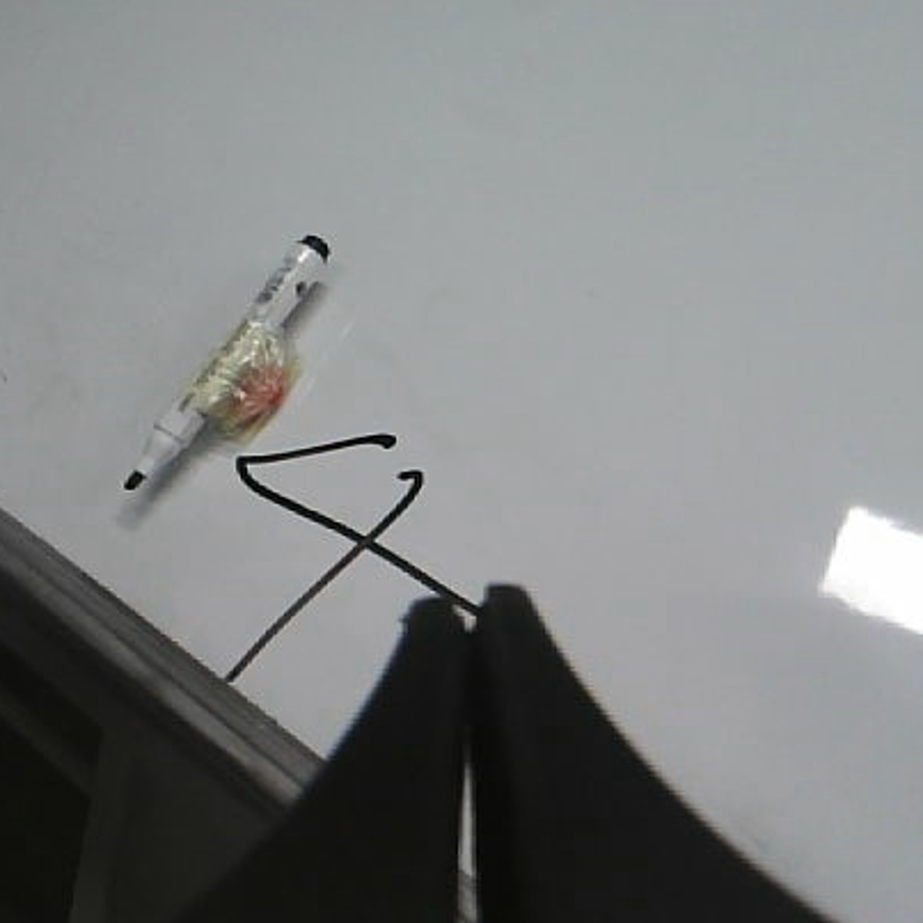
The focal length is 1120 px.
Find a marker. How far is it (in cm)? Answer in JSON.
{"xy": [239, 390], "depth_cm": 46.0}
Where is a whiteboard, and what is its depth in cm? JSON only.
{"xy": [747, 188], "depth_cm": 46.5}
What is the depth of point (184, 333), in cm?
49.8
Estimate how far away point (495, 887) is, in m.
0.088
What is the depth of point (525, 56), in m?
0.544
